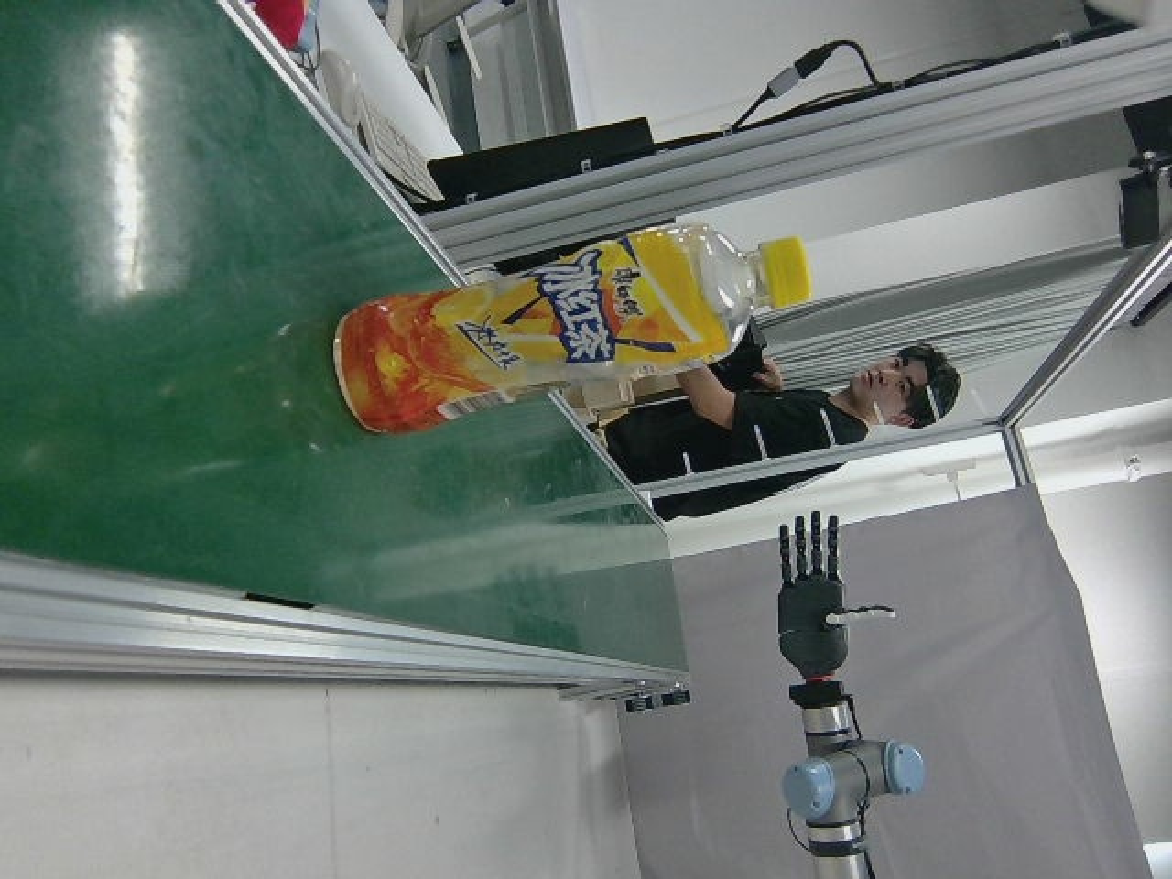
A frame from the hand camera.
The object referred to as the bottle @ 552,330 is roughly 0.6 ft long.
The person @ 788,412 appears at a camera distance of 6.9 ft.
